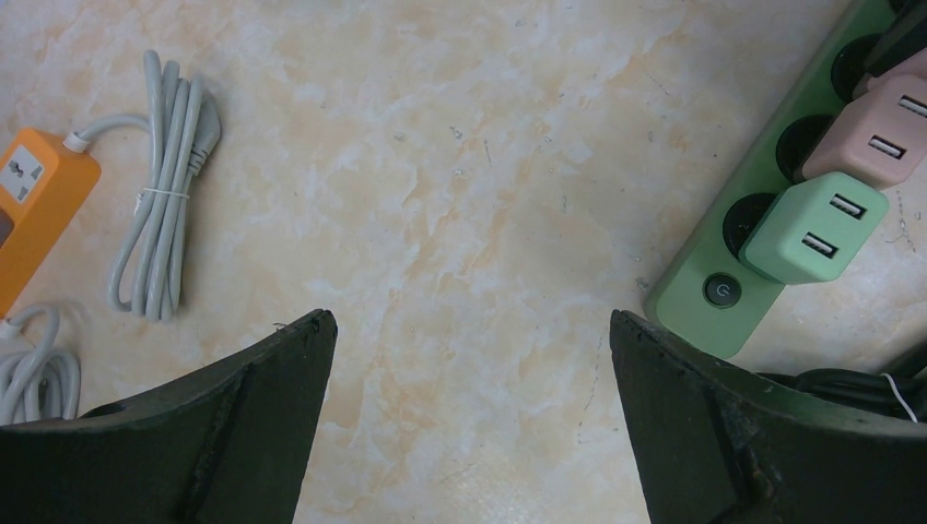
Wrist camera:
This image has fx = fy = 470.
If a laser pointer held at the green adapter @ (x=822, y=218) put its dot on the yellow plug @ (x=49, y=175), in which direction across the image was it shining, left or right?
left
Pulling the green power strip @ (x=716, y=328) to centre it in the picture: is the leading edge its left or right side?
left
If y increases upward from the bottom of the image, is the y of the green adapter @ (x=822, y=218) minus the y of the green power strip @ (x=716, y=328) negative or positive?
positive
Is the gripper's left side, from the camera's view, the side facing the green power strip @ (x=716, y=328)?
no
If the robot finishes with the yellow plug @ (x=49, y=175) and moves on to the green adapter @ (x=822, y=218), is its sideways motion in the image to the right or left?
right
If the camera focused exactly on the yellow plug @ (x=49, y=175), would the green adapter @ (x=822, y=218) be blurred because it lies behind the focus or in front of the focus?
in front of the focus
